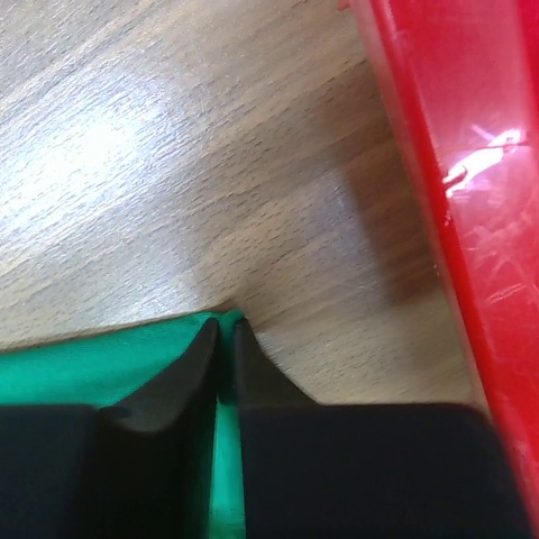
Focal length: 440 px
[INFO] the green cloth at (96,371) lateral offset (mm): left by 49
